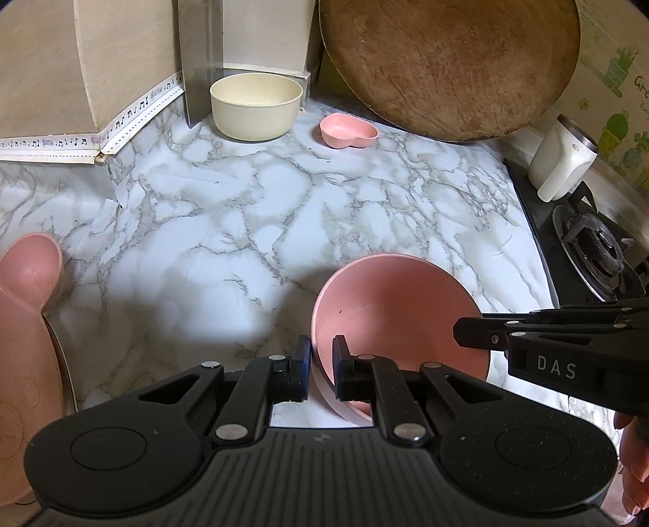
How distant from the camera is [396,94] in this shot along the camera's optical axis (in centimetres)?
36.6

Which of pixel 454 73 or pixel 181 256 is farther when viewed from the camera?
pixel 454 73

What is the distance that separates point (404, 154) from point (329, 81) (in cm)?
19.5

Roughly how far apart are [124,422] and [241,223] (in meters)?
0.223

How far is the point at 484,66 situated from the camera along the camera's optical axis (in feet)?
0.986

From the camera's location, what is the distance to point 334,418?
0.604ft

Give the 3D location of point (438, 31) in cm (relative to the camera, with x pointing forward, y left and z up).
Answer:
(27.2, -14.8, 30.1)

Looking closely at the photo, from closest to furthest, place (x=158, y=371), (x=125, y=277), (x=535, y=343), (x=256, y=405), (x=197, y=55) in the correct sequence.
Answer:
(x=256, y=405)
(x=535, y=343)
(x=158, y=371)
(x=125, y=277)
(x=197, y=55)

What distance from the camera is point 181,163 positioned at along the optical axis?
0.296 meters

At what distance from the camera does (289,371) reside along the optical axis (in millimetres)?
104

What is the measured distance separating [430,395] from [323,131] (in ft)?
1.078

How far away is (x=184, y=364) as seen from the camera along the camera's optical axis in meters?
0.185

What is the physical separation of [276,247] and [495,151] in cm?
46.3

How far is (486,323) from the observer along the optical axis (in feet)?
0.503

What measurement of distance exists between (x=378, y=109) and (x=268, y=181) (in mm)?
216

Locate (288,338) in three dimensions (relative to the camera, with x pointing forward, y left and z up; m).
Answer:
(0.210, 0.023, -0.049)

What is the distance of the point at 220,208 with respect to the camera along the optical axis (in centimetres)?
26.8

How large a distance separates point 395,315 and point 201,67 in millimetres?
363

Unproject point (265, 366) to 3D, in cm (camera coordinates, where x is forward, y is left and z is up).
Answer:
(9.5, 1.8, -3.2)

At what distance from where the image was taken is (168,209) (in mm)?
257

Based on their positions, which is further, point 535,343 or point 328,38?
point 328,38

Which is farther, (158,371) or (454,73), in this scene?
(454,73)

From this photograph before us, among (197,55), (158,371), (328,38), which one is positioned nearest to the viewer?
(158,371)
